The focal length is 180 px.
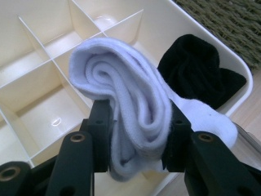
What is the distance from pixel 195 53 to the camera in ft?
0.516

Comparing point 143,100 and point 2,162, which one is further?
point 2,162

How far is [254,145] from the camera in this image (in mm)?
209

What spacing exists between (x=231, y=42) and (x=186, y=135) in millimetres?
211

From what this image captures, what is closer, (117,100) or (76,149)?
(76,149)

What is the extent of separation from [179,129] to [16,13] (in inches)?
7.30

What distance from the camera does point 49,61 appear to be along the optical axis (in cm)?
15.1

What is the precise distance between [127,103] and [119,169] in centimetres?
3.1

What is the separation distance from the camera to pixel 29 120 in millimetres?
172

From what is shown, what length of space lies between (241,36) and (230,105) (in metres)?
0.132

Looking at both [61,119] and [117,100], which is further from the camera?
[61,119]

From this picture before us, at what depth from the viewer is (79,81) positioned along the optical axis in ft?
0.293

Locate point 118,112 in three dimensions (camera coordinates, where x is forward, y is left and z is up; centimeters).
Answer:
(8.8, 0.6, -0.8)

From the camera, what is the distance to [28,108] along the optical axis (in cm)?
17.6

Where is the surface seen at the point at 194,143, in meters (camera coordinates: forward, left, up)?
(0.069, -0.024, -0.017)

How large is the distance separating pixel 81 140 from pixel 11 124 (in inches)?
3.77

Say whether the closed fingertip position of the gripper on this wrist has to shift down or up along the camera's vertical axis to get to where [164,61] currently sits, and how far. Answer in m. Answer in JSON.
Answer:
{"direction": "up", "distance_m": 0.040}

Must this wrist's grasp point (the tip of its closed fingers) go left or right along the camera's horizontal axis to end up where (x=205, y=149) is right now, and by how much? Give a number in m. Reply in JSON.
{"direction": "right", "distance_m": 0.027}

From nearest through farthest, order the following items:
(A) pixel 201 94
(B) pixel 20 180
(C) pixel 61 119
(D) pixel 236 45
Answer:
(B) pixel 20 180
(A) pixel 201 94
(C) pixel 61 119
(D) pixel 236 45

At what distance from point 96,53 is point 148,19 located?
13.6 cm

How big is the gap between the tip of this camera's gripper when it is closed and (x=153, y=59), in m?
0.131

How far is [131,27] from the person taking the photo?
0.206 metres

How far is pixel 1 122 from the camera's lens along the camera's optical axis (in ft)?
0.543

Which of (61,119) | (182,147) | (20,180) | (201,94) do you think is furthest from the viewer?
(61,119)

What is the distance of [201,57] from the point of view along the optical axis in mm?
157

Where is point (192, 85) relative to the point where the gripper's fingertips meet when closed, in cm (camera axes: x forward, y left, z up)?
(3.4, -5.0, 1.8)

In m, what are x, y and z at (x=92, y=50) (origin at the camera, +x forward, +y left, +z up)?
(0.084, 0.018, 0.023)
